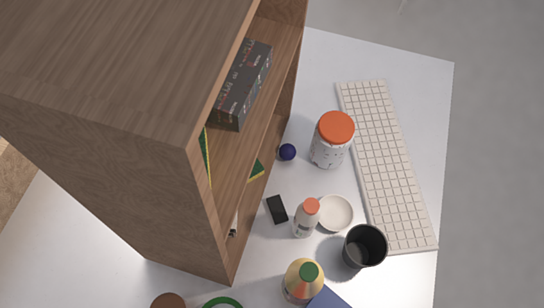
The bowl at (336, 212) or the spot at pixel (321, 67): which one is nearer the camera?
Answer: the bowl at (336, 212)
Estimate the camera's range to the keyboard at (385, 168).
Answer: 892 mm
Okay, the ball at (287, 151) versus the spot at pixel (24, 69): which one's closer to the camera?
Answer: the spot at pixel (24, 69)
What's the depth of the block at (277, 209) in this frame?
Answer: 837 mm
